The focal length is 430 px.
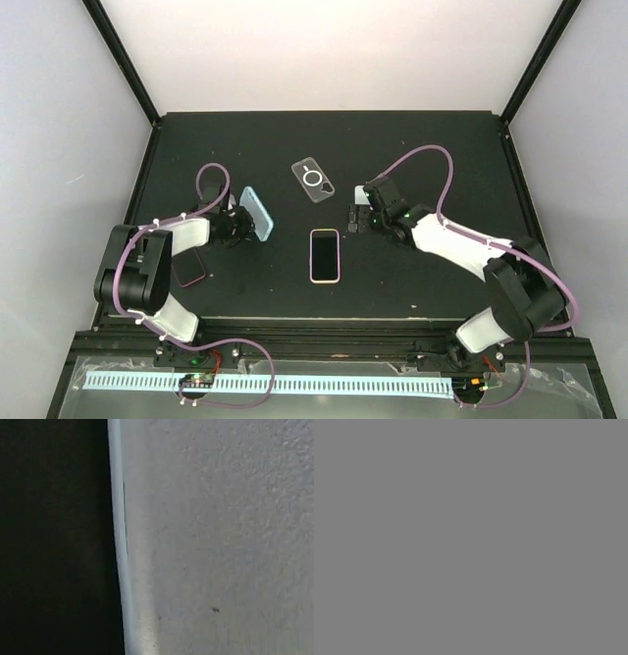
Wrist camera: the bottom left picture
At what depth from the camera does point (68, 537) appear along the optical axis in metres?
0.085

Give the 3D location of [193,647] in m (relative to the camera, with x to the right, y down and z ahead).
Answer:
(0.009, 0.027, 0.103)

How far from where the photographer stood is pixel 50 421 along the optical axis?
8.0 cm

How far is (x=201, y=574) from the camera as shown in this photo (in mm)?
102

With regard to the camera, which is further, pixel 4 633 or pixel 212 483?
pixel 212 483

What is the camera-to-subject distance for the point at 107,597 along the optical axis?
0.300 ft

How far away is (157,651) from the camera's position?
0.100 meters

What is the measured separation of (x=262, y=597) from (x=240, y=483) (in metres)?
0.029

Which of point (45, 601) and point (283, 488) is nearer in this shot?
point (45, 601)

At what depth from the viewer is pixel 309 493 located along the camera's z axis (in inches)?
4.27

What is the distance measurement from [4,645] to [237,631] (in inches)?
2.20

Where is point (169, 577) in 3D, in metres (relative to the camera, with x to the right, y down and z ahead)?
(0.003, 0.009, 0.099)

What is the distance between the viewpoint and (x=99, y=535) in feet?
0.292

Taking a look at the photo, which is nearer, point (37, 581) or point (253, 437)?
point (37, 581)

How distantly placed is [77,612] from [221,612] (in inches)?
1.43

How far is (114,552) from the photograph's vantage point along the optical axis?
92mm

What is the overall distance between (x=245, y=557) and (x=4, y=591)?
5.6 cm

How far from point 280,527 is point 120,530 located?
0.041m

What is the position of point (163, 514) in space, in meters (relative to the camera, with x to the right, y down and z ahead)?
(0.001, -0.005, 0.097)

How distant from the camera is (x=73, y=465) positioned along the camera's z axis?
0.275 feet

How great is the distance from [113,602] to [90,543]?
0.014 meters
